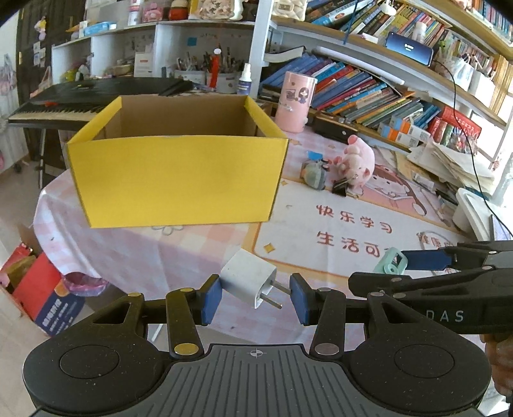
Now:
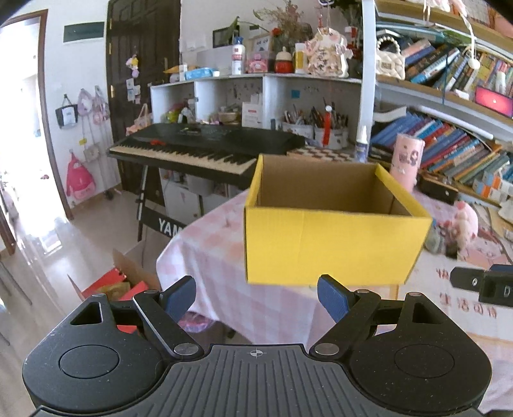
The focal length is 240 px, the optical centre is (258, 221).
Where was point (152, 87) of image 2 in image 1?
[53, 48]
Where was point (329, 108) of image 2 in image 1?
[218, 51]
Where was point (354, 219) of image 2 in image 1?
[178, 142]
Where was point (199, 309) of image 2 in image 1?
[81, 268]
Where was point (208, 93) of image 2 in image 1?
[105, 48]
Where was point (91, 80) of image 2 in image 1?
[3, 49]
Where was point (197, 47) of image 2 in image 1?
[102, 3]
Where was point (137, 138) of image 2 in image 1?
[33, 102]
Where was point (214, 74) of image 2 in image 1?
[111, 27]
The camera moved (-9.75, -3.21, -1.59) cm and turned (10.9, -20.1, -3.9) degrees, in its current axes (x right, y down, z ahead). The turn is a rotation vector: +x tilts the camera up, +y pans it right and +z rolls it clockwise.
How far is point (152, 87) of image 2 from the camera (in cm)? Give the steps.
In image 1: (53, 48)
Lens distortion: too large to triangulate
Depth by eye ~ 113.3 cm
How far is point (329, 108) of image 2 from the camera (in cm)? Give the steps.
In image 1: (218, 51)
Lens distortion: too large to triangulate
Depth by eye ~ 70.8 cm
